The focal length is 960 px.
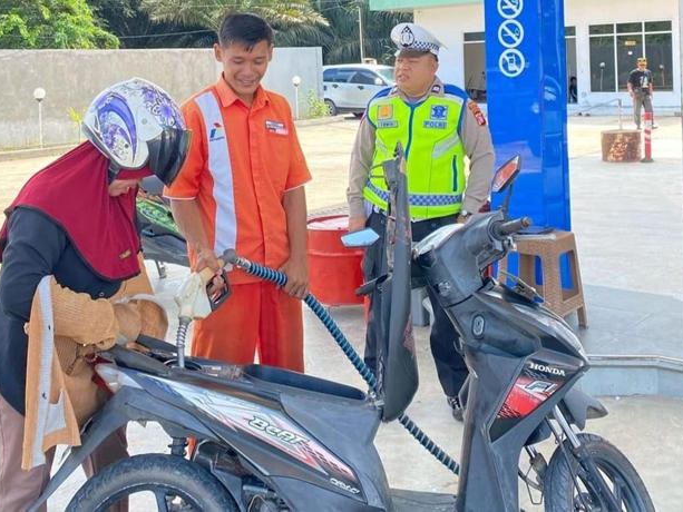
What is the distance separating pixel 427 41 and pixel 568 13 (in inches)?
927

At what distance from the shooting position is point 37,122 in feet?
62.7

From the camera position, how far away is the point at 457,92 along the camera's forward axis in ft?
14.5

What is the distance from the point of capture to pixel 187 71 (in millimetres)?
21662

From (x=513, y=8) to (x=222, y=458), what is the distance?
365 centimetres

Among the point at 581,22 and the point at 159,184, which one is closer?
the point at 159,184

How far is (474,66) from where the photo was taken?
28.9 m

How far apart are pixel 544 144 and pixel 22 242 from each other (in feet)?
12.1

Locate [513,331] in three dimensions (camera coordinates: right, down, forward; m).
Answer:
(0.49, 0.22, 2.76)

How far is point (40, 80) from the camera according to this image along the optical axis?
1903 cm

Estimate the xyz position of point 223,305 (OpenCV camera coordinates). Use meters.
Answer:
(-0.42, 0.18, 3.41)

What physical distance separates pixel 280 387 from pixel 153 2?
2884cm

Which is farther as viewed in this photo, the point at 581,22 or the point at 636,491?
the point at 581,22

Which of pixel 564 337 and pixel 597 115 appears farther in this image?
pixel 597 115

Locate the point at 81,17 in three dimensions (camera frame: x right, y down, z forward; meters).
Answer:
(-7.00, -6.44, 25.71)

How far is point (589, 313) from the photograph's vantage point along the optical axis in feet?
18.9

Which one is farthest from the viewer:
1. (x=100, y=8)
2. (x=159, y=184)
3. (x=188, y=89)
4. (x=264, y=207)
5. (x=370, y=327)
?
(x=100, y=8)

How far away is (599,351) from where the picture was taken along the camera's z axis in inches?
195

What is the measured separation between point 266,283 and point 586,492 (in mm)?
1321

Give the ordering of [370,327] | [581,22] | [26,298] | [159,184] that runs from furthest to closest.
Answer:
1. [581,22]
2. [159,184]
3. [370,327]
4. [26,298]

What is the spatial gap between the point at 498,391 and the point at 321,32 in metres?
33.3

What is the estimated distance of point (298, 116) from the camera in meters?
23.5

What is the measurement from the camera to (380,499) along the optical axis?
267cm
